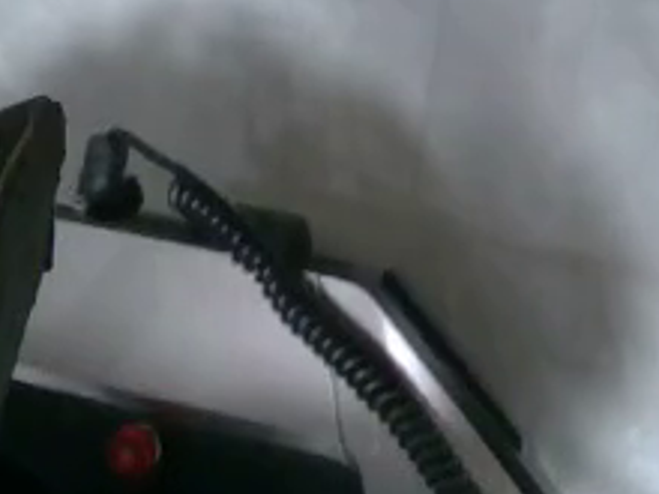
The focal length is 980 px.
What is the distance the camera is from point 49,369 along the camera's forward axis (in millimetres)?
570

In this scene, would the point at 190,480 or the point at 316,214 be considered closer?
the point at 190,480

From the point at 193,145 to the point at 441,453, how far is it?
38.1 centimetres

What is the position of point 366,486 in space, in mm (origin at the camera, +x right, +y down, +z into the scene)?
(20, 124, 529)

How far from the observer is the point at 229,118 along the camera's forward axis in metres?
0.774

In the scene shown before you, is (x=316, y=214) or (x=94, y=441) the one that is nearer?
(x=94, y=441)

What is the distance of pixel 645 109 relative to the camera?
2.269 feet

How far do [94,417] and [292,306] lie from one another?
0.465ft

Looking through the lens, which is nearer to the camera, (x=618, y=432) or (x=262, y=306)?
(x=262, y=306)

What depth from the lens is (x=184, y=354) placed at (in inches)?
21.34

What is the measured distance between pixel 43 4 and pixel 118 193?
304 millimetres

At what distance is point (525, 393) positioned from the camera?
2.391 feet

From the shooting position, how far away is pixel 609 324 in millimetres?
709

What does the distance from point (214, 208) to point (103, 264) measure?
0.232ft

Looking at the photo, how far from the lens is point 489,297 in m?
0.732

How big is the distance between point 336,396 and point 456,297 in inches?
9.38

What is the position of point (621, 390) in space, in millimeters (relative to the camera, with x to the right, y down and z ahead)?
(210, 102, 710)

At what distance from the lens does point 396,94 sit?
29.03 inches

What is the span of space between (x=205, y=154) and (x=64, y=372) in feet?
0.868

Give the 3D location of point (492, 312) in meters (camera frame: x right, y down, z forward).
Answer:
(0.121, 0.048, 0.732)

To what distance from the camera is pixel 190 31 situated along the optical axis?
77.6cm
